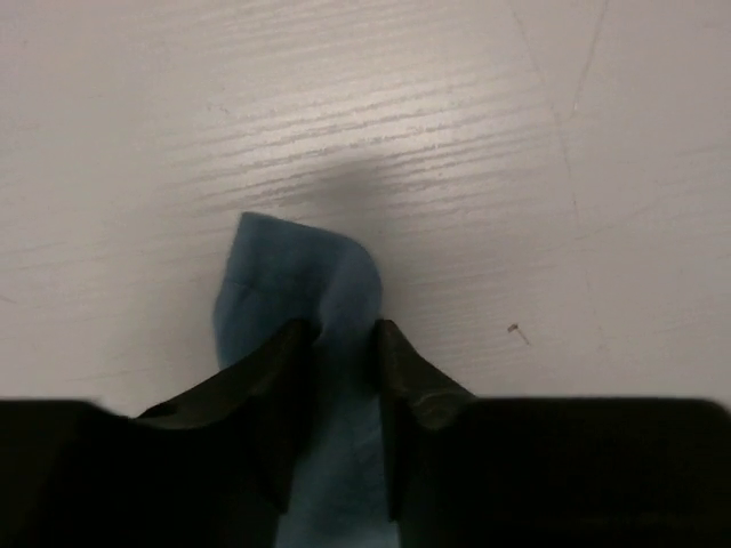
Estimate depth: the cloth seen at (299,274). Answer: 0.141 m
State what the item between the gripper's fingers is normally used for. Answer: Wiping or cleaning things
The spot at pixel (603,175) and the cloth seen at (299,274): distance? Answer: 0.104 m
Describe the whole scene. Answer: A black two-fingered gripper holds a piece of blue cloth over a pale surface with wood-like grain. Light reflects off the upper part of the surface, and a tiny dark speck lies to the right of the cloth.
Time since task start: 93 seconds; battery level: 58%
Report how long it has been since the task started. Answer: 93 seconds
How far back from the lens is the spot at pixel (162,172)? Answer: 0.142 m
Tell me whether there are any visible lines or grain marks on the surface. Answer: Yes, the surface has visible grain lines and thin marks.
